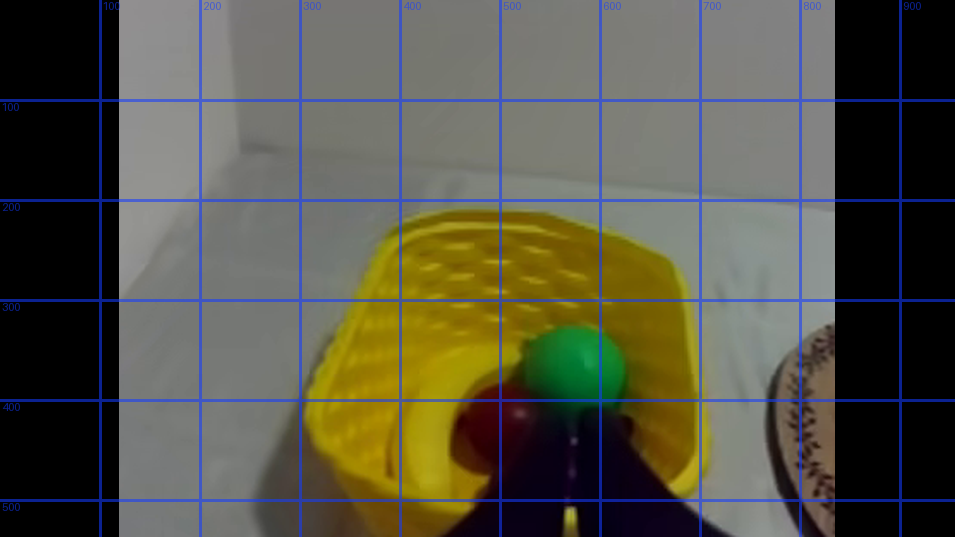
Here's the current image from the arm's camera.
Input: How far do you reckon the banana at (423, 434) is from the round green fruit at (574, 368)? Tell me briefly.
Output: Close to 0.105 m.
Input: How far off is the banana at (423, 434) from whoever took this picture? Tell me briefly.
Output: About 0.416 m.
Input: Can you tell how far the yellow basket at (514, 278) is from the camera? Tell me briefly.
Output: About 0.465 m from the camera.
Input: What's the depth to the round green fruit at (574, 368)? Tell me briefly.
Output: I'd say 0.407 m.
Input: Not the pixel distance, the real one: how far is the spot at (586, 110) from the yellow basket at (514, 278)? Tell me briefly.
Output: Best guess: 0.310 m.
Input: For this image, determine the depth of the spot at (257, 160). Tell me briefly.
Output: The spot at (257, 160) sits about 0.776 m away.
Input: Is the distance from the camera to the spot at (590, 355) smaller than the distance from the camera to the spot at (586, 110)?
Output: yes
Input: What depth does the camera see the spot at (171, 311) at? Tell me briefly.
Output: 0.533 m, roughly.
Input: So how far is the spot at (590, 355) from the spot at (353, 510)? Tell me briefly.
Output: Around 0.177 m.
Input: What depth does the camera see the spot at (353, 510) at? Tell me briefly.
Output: It's about 0.379 m away.
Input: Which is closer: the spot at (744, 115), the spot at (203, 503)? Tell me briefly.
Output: The spot at (203, 503) is nearer the lens.
